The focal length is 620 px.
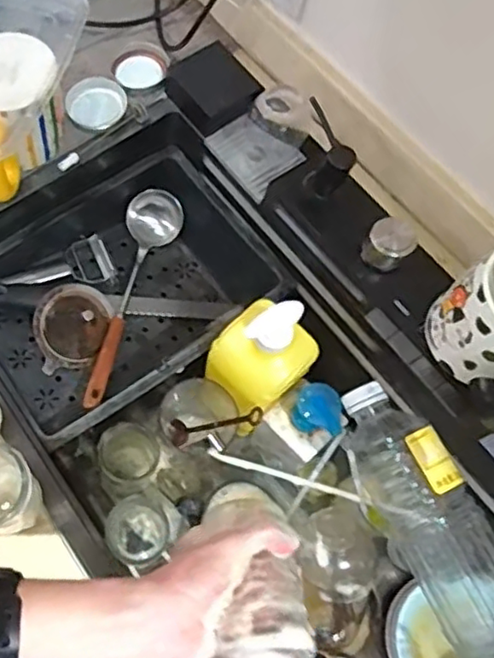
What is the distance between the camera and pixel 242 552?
404 mm

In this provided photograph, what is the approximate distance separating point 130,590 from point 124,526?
33.2 cm

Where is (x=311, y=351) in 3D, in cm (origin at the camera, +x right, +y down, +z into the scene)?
(5.3, 2.2, 61.1)

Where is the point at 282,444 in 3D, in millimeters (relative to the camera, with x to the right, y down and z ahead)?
(30, 125, 684)

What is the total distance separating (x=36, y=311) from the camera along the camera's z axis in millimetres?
637

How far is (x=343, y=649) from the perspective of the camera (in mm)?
715

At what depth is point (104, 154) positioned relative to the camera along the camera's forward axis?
2.251 ft

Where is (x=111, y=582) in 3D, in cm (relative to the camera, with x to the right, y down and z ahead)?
(-8.9, 16.2, 37.9)

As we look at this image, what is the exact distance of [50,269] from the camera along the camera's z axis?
0.700 m

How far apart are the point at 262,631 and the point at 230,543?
55 millimetres

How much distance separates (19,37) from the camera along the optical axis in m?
0.561

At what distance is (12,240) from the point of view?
64.8cm

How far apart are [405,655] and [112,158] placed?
24.44 inches

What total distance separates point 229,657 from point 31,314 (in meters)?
0.404

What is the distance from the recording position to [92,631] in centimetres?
35.9

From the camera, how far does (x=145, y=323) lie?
70.7 centimetres

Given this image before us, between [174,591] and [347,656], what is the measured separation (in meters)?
0.417
